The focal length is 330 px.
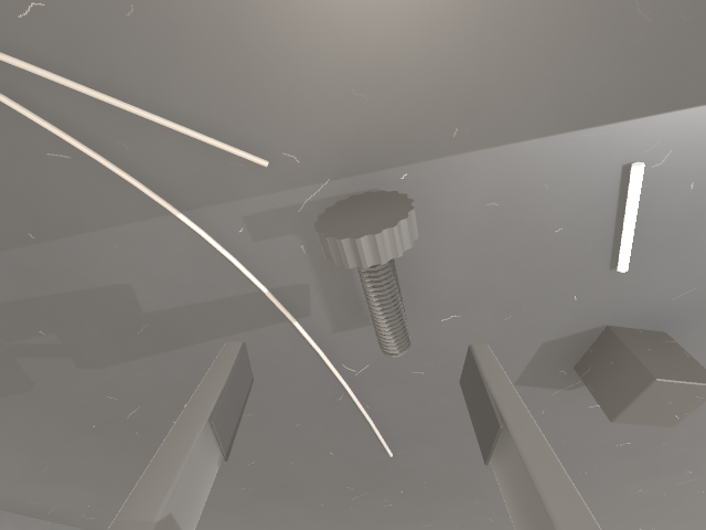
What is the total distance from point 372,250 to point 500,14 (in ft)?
0.354

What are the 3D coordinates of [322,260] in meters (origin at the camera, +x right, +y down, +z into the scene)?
(-0.018, -0.003, 0.199)

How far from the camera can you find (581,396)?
27.8cm

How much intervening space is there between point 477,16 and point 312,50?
0.068 m

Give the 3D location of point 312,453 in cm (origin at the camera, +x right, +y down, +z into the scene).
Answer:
(-3.9, 18.4, 32.4)

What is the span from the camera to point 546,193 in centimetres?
17.7

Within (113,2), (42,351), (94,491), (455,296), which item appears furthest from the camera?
(94,491)

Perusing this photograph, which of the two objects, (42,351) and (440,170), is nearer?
(440,170)

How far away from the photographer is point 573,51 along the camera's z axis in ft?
0.464

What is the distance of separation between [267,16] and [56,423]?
1.197 ft

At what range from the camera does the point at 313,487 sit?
1.197 ft

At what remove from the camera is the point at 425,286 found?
21.1 cm

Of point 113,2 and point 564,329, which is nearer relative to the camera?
point 113,2

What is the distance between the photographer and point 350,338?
0.236 meters

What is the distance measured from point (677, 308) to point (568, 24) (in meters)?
0.202

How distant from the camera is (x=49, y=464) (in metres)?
0.331

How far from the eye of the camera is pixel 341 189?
0.175 metres

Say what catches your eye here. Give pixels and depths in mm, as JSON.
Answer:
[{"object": "bolt", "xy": [370, 242], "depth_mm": 139}, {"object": "cube", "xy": [642, 377], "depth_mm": 202}]
